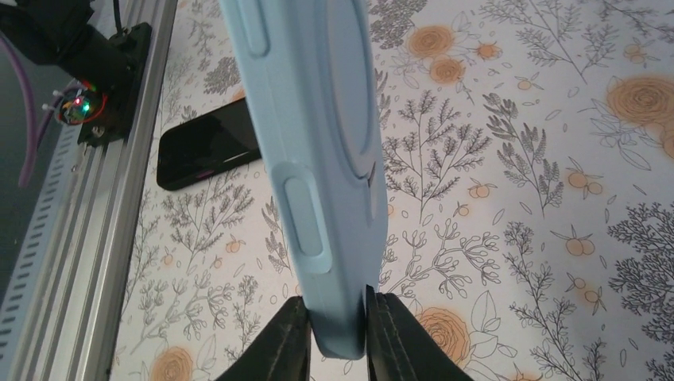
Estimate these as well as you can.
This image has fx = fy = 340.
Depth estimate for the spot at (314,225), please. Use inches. 2.7
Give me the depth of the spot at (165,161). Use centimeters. 34.9
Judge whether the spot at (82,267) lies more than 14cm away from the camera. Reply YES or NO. YES.
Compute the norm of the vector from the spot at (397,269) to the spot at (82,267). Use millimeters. 311
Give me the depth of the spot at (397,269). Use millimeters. 242
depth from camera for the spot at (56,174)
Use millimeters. 412
